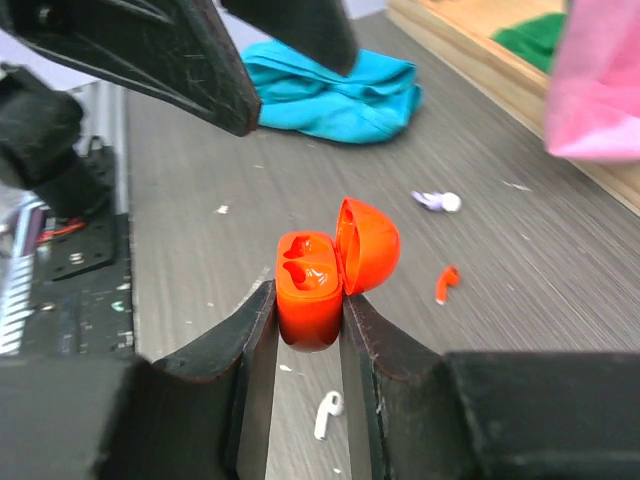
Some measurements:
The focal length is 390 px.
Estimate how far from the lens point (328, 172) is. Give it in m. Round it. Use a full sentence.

Point (328, 172) lies at roughly 0.42 m from the camera.

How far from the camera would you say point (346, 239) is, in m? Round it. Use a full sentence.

The camera sees point (346, 239) at a depth of 0.13 m.

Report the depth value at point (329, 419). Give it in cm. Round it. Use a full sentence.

From the viewpoint of this photo, point (329, 419) is 27 cm away.

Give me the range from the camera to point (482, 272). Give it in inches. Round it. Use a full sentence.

The camera sees point (482, 272) at a depth of 13 in.

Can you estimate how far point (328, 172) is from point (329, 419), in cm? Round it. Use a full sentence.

The straight-line distance between point (329, 419) and point (328, 172) is 25 cm.

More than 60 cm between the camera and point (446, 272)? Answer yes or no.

no

